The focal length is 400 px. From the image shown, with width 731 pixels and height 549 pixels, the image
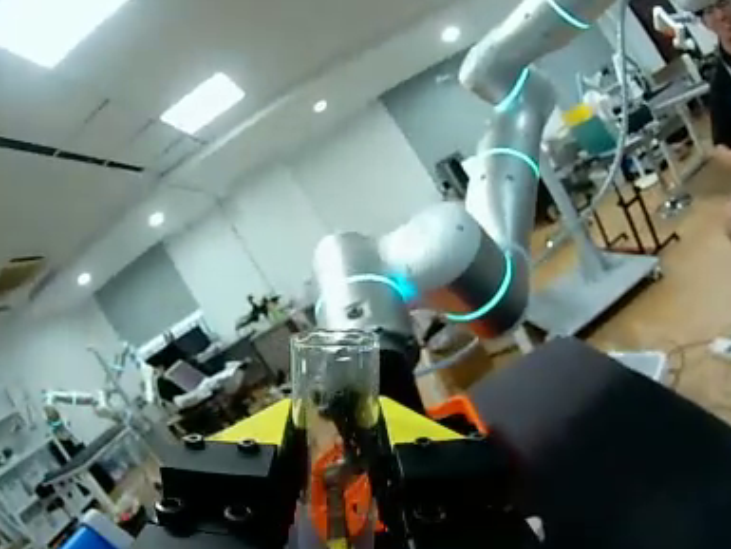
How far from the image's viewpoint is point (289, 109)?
3.78 meters

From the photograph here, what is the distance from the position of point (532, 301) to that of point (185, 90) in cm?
285.2

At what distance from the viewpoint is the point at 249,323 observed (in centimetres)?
441.0

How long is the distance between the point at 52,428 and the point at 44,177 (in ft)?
5.92

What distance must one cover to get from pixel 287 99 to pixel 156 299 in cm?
340.5

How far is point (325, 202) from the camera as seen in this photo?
5.16 meters

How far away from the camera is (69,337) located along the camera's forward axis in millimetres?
4484

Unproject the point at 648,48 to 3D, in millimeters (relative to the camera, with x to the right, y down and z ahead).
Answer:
(4500, -3363, 4369)

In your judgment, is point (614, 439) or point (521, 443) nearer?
point (614, 439)

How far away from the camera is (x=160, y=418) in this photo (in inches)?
100.89

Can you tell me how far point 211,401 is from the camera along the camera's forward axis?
6.919ft

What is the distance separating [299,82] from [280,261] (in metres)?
2.42

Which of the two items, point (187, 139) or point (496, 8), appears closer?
point (187, 139)

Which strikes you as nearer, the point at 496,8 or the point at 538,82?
the point at 538,82

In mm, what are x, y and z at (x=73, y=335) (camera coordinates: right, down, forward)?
(-4093, 931, 4577)

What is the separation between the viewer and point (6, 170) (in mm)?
1722

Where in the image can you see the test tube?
(335,538)

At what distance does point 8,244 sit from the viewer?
7.919 feet
